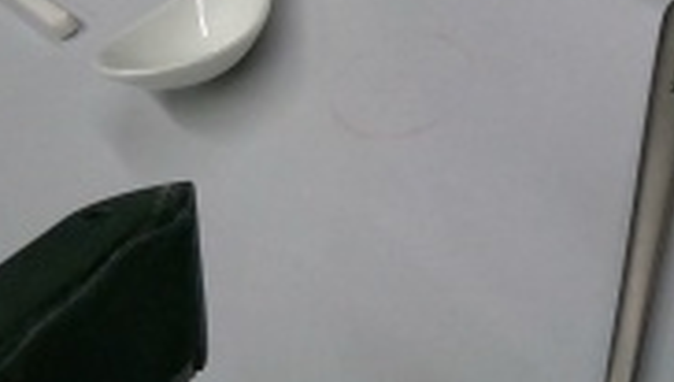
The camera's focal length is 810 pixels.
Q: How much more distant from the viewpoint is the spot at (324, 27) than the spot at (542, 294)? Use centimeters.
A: 7.8 cm
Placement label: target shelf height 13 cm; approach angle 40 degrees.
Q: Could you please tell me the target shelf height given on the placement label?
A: The target shelf height is 13 cm.
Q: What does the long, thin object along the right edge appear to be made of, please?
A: It looks like metal.
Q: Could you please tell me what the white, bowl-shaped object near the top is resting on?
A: It is resting on a pale grey, flat surface.
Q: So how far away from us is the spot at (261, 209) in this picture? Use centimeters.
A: 20.6 cm
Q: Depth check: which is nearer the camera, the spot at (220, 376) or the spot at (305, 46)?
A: The spot at (220, 376)
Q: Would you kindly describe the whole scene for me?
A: A pale grey surface fills most of the view, with a faint ring-shaped mark on it. A glossy white, curved object is partly visible at the top left, near the end of a thin, pale item in the corner. A dark green or black angular object sits at the lower left, and a long, narrow, greyish object runs along the right edge.
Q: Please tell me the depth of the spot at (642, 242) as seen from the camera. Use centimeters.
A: 16.1 cm
